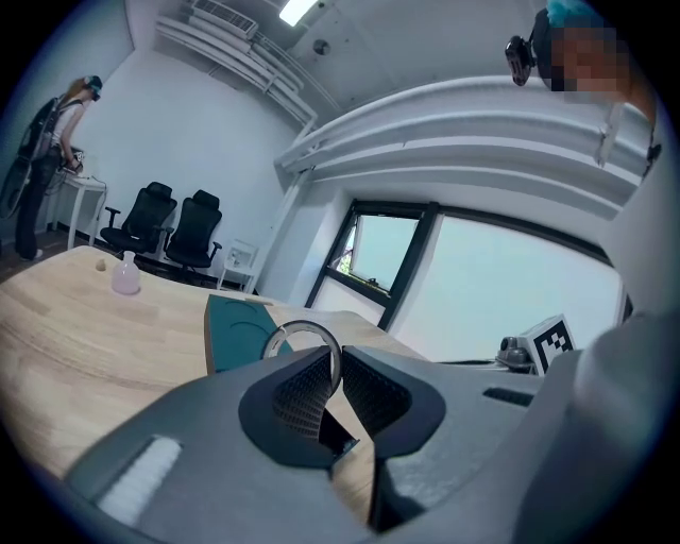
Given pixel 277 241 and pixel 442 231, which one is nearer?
pixel 442 231

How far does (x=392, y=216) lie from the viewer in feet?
4.858

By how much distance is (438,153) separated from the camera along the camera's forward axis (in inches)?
36.05

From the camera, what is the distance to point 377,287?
174.7cm

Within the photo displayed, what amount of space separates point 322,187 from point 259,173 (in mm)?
999

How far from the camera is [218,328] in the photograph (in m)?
0.239

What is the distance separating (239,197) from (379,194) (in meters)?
1.880

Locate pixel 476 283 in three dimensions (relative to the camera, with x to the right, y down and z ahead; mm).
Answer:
(976, 97, 929)

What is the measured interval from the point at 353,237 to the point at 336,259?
1.177 feet

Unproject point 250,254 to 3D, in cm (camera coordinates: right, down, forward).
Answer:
(-130.8, -22.3, 219.3)

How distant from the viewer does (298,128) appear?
2.068 metres

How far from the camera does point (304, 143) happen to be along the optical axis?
1421 mm

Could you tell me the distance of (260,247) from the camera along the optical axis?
2.126 meters

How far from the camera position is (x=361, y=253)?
193.4 centimetres

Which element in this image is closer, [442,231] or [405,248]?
[442,231]

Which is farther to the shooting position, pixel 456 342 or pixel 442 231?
pixel 442 231

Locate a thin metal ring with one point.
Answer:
(302, 323)

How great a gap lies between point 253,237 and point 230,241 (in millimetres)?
354
